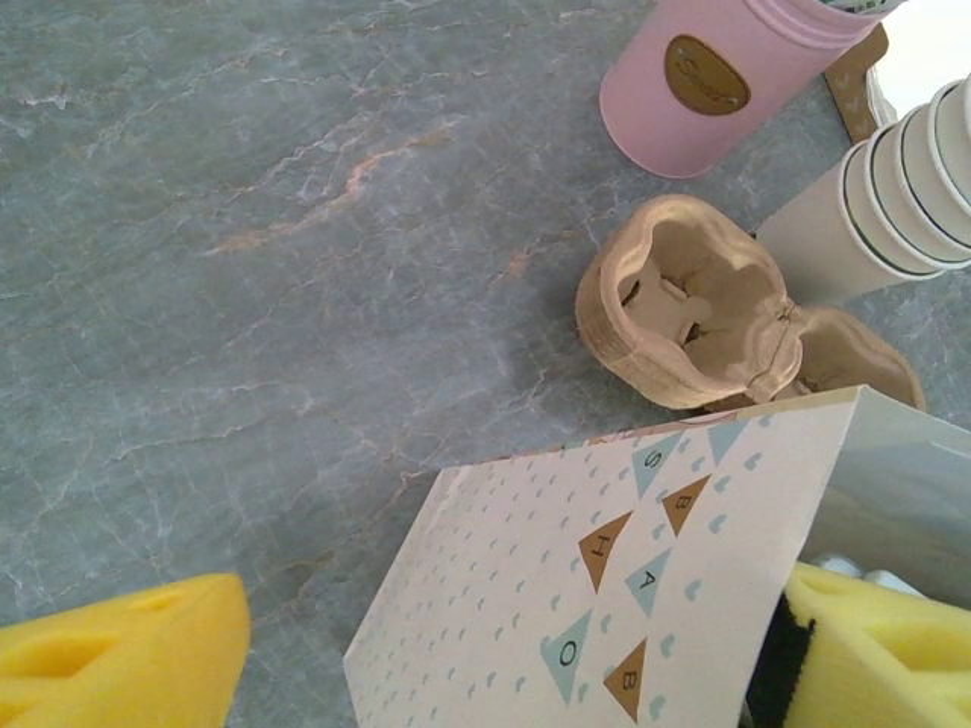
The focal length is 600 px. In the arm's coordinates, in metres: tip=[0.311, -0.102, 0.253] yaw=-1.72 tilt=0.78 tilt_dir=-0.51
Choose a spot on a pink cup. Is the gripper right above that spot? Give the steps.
Pink cup: at (709, 69)
Spot straight below the gripper: (342, 545)
Error right in the image ~ 0.185 m
Error up in the image ~ 0.262 m
Image right, in the arm's axes = (cos(yaw), sin(yaw)) = (cos(-1.72), sin(-1.72)) = (-0.149, -0.989)
Image up, in the arm's axes = (-sin(yaw), cos(yaw)) = (0.989, -0.149)
Move = error right * image right + error up * image up = 0.185 * (-0.149, -0.989) + 0.262 * (0.989, -0.149) = (0.232, -0.222) m
New position = tip + move = (0.311, -0.102) + (0.232, -0.222) = (0.543, -0.324) m
Length of the move = sqrt(0.232**2 + (-0.222)**2) = 0.321 m
Lined up (within 0.02 m)? 0.321 >= 0.02, so no
